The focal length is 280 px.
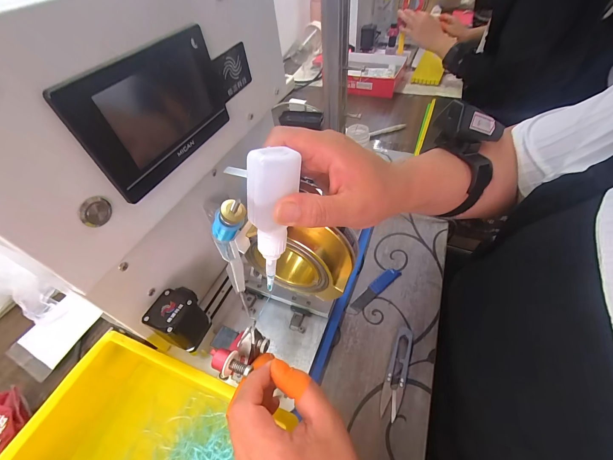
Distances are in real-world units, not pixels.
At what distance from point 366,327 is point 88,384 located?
0.324m

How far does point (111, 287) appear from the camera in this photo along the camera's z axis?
25.8 cm

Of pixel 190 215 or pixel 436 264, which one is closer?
pixel 190 215

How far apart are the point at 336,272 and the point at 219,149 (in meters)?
0.180

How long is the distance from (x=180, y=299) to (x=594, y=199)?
15.31 inches

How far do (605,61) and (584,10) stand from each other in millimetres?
126

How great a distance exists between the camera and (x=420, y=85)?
0.742m

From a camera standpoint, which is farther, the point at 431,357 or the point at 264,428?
the point at 431,357

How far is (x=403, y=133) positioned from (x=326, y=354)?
521 millimetres

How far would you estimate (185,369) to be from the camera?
0.927 ft

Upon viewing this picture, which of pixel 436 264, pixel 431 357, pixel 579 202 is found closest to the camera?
pixel 579 202

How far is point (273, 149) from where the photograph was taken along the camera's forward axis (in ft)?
0.576

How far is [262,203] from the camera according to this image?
0.175 metres

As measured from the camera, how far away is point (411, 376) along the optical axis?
12.84 inches

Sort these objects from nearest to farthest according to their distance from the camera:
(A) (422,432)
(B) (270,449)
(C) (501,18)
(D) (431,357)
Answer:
1. (B) (270,449)
2. (A) (422,432)
3. (D) (431,357)
4. (C) (501,18)

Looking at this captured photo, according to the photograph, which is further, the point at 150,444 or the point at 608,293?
the point at 150,444

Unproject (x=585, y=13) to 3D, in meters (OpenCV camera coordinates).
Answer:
(0.620, -0.481, 0.611)

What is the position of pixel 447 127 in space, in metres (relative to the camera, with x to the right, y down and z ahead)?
(0.138, -0.101, 0.271)

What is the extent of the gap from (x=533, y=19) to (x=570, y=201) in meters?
0.587

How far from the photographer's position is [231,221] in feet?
0.797

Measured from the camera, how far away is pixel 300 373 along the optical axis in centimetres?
21.6

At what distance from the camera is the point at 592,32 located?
0.642 m

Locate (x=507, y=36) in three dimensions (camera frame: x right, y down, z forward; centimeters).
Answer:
(43.1, -41.5, 59.0)
